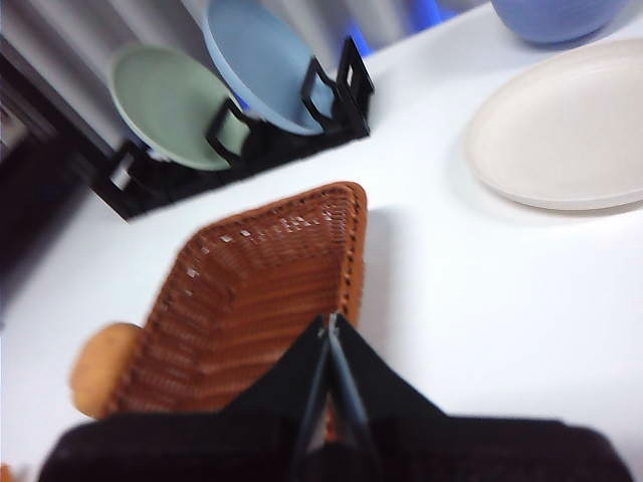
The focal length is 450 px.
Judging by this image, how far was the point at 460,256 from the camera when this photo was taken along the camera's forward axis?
0.354 meters

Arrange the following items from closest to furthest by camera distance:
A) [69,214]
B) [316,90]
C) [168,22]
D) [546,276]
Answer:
1. [546,276]
2. [316,90]
3. [168,22]
4. [69,214]

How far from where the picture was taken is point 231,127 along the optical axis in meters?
0.631

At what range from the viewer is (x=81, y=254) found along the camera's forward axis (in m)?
0.679

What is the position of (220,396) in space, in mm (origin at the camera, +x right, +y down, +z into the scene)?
(-85, 122, 355)

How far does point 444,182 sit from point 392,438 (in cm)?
38.0

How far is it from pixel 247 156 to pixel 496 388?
0.422 metres

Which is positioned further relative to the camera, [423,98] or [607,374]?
[423,98]

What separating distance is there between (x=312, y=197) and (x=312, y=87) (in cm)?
20.9

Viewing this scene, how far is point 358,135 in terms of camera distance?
530 millimetres

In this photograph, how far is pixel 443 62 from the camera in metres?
0.567

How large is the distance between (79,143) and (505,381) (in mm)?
843

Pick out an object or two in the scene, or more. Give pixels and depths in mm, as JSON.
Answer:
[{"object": "potato", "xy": [95, 375], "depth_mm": 377}, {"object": "basket", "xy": [252, 291], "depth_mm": 428}, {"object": "flat white plate", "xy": [563, 141], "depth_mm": 378}]

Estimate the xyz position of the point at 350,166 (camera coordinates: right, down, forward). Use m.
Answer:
(0.023, -0.083, 0.508)

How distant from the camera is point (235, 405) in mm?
82

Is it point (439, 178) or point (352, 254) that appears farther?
point (439, 178)

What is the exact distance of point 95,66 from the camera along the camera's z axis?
73.2cm

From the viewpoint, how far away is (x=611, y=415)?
9.46 inches
